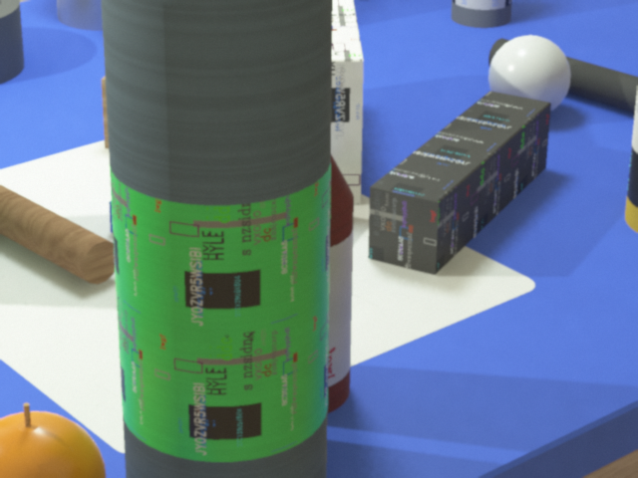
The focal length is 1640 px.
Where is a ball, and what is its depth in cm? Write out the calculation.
Pixel: (530, 70)
Edges: (494, 56), (570, 82)
Apparent span = √((570 - 494)² + (82 - 56)²) = 80 px
Actual span ≈ 5.3 cm
Distance from the camera = focal length × actual span / apparent span = 1640 × 5.3 / 80 = 108.7 cm
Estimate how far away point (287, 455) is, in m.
0.674
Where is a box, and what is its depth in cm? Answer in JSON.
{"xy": [458, 181], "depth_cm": 90.3}
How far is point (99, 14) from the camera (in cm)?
125.7
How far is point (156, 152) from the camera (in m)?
0.610
